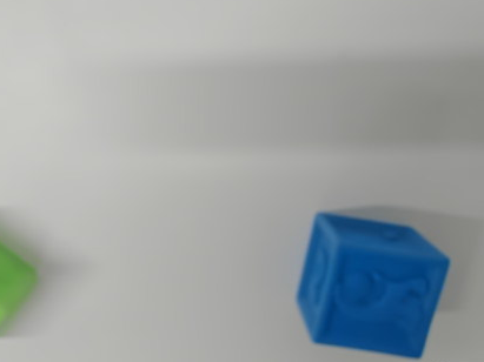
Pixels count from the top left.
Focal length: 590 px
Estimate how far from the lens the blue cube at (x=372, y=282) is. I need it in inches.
11.1 inches
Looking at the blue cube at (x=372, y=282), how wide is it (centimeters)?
7.0 centimeters
